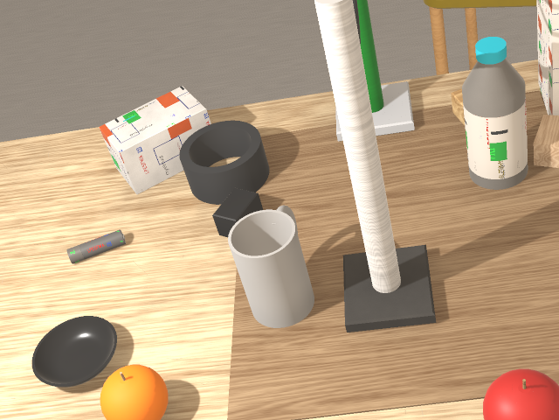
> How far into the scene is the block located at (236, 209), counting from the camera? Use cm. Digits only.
98.2
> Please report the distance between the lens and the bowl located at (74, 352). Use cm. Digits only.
91.7
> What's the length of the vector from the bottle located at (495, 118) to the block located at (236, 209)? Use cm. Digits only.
29.4
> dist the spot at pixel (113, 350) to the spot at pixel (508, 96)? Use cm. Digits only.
47.0
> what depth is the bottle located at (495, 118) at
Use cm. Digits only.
90.3
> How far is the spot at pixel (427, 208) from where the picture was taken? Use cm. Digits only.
96.8
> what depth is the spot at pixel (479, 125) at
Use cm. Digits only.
91.6
